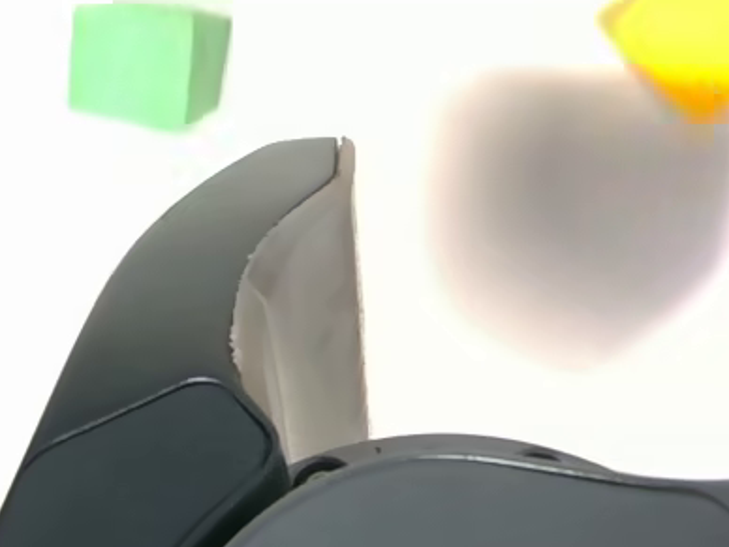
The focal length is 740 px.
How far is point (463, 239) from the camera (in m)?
0.268
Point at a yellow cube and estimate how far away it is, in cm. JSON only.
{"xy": [711, 14], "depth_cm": 21.1}
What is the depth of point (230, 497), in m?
0.064
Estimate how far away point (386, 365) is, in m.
0.292
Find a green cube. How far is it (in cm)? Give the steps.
Pixel: (145, 61)
Edge pixels: (71, 56), (222, 73)
Size in the image = sqrt((222 - 71)**2 + (73 - 56)**2) = 152 px
Actual size ~ 4.8 cm
Depth = focal length * actual size / size in the image = 740 * 4.8 / 152 = 23.4 cm
